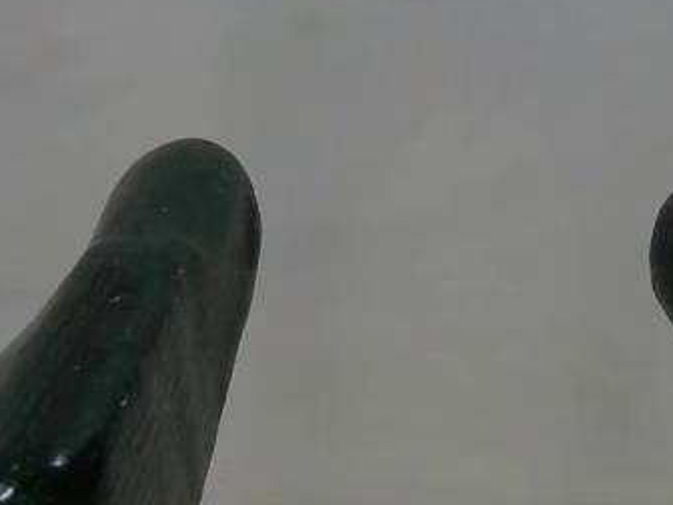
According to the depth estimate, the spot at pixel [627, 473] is 81 centimeters from the camera.
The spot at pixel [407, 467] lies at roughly 84 centimeters from the camera.
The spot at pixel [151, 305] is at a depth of 7 centimeters.
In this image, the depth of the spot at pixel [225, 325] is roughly 9 centimeters.
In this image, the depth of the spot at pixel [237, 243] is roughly 9 centimeters.
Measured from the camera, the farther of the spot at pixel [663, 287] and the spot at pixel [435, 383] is the spot at pixel [435, 383].
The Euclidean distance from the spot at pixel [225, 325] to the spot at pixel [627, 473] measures 81 centimeters.
